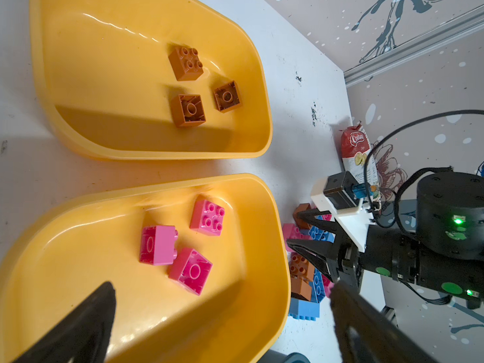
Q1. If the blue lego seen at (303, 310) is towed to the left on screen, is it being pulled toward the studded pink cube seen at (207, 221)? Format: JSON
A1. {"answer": "yes"}

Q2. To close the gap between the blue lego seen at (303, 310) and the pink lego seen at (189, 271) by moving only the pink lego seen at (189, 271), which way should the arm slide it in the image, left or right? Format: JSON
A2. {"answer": "right"}

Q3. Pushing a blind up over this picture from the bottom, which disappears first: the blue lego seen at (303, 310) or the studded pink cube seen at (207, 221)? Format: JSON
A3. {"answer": "the blue lego"}

